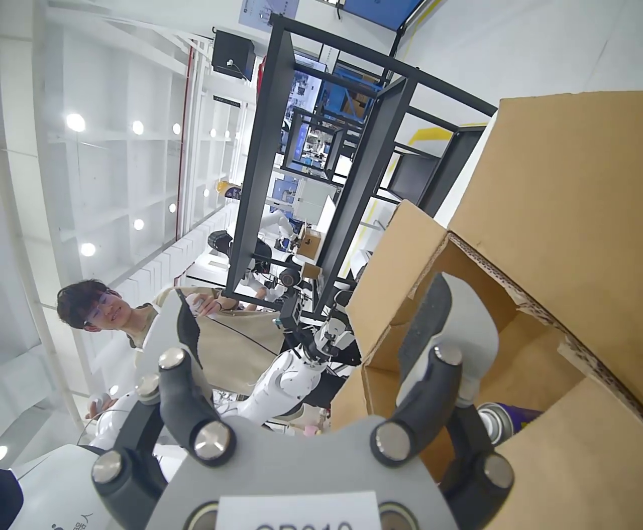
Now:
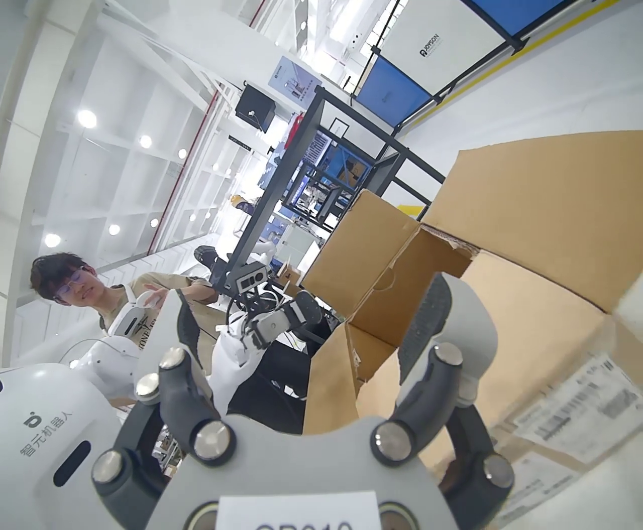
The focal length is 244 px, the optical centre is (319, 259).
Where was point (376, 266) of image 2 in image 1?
[392, 292]
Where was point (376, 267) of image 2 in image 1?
[392, 293]
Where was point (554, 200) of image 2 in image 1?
out of view
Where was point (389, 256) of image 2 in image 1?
[409, 277]
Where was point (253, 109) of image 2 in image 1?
[231, 57]
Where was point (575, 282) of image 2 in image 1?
out of view
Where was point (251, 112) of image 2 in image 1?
[229, 62]
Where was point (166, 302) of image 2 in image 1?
moved
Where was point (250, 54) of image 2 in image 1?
out of view
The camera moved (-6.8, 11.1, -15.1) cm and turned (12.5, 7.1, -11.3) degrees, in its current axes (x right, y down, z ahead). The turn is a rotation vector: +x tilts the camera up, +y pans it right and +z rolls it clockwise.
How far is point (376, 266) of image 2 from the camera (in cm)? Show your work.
Same point in image 1: (392, 292)
Lens distortion: small
Corrected for the turn = (392, 292) rotated by (-12.5, -7.1, 11.3) degrees = (350, 358)
Parallax in y = 358 - 266 = 92 px
Pixels from centre = 358 - 259 = 99 px
Depth = (focal length · move down - pixels from centre · move ahead) / parallax = (244 · 11.1 - 99 · (-15.1)) / 92 = (2708.4 - (-1494.9)) / 92 = 4203.3 / 92 = 45.7 cm
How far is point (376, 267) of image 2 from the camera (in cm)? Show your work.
Same point in image 1: (392, 293)
Lens distortion: small
Corrected for the turn = (392, 293) rotated by (-12.5, -7.1, 11.3) degrees = (350, 359)
Parallax in y = 359 - 267 = 92 px
Pixels from centre = 359 - 259 = 100 px
Depth = (focal length · move down - pixels from centre · move ahead) / parallax = (244 · 11.1 - 100 · (-15.1)) / 92 = (2708.4 - (-1510)) / 92 = 4218.4 / 92 = 45.9 cm
